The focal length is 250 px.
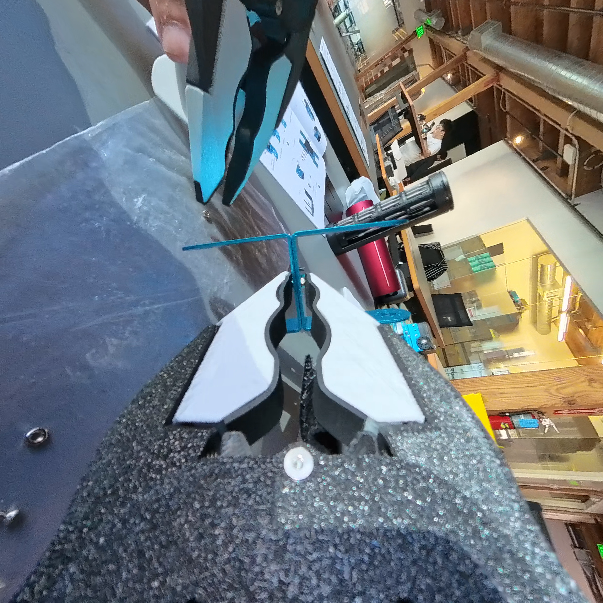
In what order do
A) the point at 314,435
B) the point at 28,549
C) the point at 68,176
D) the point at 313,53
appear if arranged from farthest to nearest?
1. the point at 313,53
2. the point at 314,435
3. the point at 68,176
4. the point at 28,549

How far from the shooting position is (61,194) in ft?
0.402

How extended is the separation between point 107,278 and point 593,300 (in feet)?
16.618

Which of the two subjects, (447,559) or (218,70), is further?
(218,70)

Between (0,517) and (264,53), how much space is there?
25.0cm

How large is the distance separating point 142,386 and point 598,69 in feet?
16.810

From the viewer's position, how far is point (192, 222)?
0.611 ft

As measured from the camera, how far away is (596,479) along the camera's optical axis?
397.6 cm

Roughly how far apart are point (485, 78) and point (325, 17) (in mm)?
5890

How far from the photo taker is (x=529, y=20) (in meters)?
3.896

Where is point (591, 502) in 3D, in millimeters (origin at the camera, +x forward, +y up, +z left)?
(4604, -3655, -5284)

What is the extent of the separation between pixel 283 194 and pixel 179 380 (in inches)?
11.84

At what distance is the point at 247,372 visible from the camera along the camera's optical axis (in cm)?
7.6

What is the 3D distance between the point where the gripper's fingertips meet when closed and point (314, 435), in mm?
141

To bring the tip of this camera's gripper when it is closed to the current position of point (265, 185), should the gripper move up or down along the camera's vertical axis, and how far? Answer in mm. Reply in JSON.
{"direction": "up", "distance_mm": 119}

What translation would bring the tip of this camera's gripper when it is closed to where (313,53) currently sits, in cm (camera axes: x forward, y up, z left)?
(62.7, 74.8, -3.7)

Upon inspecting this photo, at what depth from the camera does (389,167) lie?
2.648 meters

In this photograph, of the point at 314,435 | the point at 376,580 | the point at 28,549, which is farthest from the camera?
the point at 314,435

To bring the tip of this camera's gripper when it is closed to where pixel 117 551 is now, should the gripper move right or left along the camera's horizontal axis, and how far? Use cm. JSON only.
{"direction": "left", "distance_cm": 2.9}

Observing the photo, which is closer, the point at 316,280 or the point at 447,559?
the point at 447,559

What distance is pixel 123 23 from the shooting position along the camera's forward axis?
183mm

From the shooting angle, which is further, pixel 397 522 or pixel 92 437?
pixel 92 437

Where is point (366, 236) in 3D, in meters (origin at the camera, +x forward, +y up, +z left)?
(0.400, 0.103, -0.102)

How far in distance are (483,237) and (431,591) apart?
6037mm

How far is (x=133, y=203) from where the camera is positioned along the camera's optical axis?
0.152 meters

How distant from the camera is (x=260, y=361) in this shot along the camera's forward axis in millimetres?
80

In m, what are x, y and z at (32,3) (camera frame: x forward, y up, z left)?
(0.135, 0.160, 0.144)
